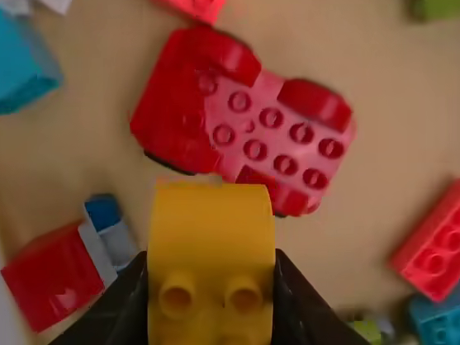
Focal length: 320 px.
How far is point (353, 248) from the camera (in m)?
0.17
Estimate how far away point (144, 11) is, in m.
0.15
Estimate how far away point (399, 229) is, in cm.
17.5
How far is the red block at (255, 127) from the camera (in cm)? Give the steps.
True size ~ 9.0 cm
Opposite edges: (150, 78), (338, 166)
Apparent size = sqrt((338 - 150)**2 + (166 - 78)**2) = 208 px
Distance = focal length * true size / apparent size = 320 * 9.0 / 208 = 13.8 cm
